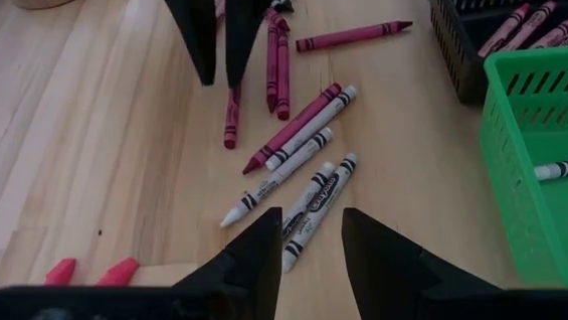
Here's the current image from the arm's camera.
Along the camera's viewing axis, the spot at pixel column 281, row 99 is 23.4cm out.
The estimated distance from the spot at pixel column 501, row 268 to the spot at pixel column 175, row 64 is 27.3cm.
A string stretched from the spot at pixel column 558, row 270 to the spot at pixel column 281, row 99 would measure 17.7cm.
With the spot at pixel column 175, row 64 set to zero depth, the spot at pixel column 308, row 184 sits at -8.3cm.
